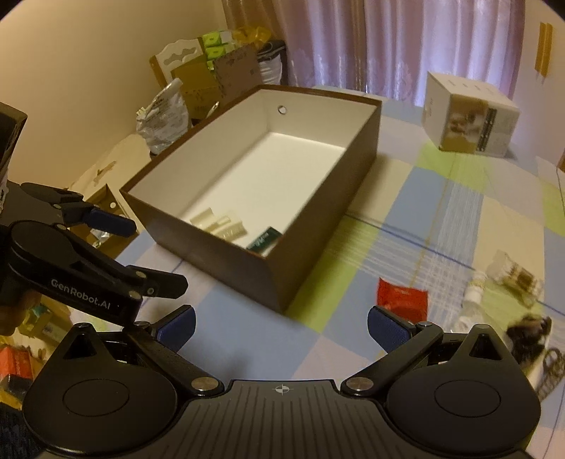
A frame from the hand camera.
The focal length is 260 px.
Report the depth value at the spot at (131, 271). Report lengths in m. Round it. -> Approx. 0.13 m.
What's the depth of the spot at (392, 436) in this frame? Report lengths in m. Round it. -> Approx. 0.04 m.
Estimate depth: the spot at (404, 360). Report lengths in m. Round it. -> Approx. 0.06 m.
Estimate the distance that separates the spot at (131, 271) and the spot at (121, 348). Report lengths in m. Round it. -> Approx. 0.07 m.
Estimate depth: the spot at (121, 348). Report lengths in m. Round it. -> Approx. 0.08 m.
For this photo, is the spot at (193, 302) or the spot at (256, 136) closer to the camera? -> The spot at (193, 302).
